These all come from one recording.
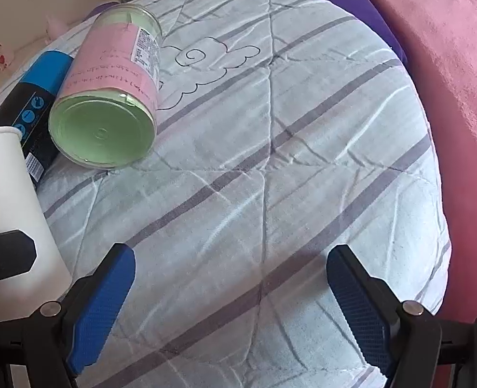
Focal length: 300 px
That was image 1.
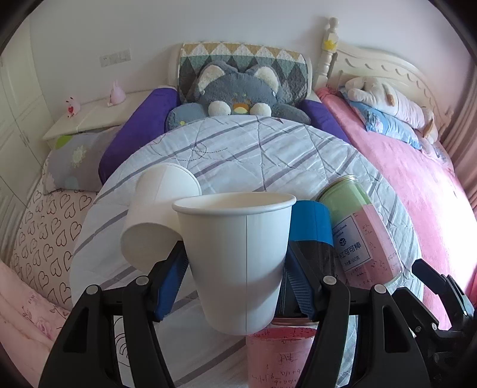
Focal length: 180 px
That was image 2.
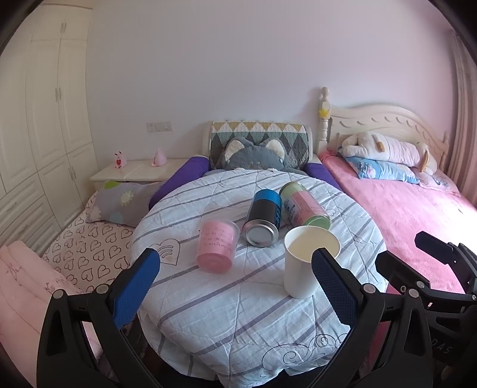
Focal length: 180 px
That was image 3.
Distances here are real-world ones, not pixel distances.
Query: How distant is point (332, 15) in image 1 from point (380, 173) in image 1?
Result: 180 mm.
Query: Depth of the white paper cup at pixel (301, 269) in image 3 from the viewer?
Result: 186 mm.
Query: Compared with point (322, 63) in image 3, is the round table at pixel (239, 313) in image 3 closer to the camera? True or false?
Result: True.
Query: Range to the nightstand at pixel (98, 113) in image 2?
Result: 823 mm.
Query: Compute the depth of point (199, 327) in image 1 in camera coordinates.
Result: 117 mm.
